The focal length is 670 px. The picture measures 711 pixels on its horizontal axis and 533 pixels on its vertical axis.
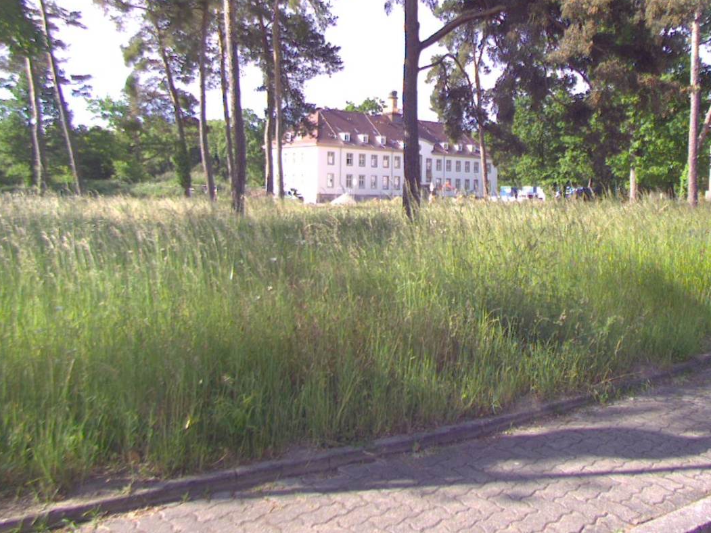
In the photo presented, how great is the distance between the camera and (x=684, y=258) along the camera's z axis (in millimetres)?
6814

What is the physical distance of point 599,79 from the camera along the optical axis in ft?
38.9

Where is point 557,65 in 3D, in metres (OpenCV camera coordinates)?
(4.88, -4.66, 15.60)

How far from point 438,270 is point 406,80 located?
459 inches

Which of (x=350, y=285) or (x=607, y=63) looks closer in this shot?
(x=350, y=285)

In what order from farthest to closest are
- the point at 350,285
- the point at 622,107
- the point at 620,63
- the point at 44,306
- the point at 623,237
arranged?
the point at 622,107, the point at 620,63, the point at 623,237, the point at 350,285, the point at 44,306

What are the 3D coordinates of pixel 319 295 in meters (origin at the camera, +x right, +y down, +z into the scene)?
(-0.26, 0.19, 4.98)

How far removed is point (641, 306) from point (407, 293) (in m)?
2.57

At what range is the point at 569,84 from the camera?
1566cm

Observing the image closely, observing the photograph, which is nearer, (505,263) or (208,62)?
(505,263)

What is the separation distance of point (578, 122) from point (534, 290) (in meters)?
10.8

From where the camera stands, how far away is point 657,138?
187 ft

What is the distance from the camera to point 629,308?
611cm

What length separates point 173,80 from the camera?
2233 inches

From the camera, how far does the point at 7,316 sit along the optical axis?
181 inches

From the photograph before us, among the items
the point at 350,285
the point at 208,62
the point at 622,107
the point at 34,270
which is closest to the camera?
the point at 34,270

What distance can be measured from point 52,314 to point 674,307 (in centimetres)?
545

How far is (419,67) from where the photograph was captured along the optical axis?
16282 mm

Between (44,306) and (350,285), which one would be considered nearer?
(44,306)

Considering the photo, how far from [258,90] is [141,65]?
30.4 feet

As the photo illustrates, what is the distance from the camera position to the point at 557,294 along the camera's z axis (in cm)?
499

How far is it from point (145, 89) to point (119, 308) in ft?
179

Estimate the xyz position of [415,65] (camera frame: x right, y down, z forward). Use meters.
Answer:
(1.47, -4.78, 16.25)
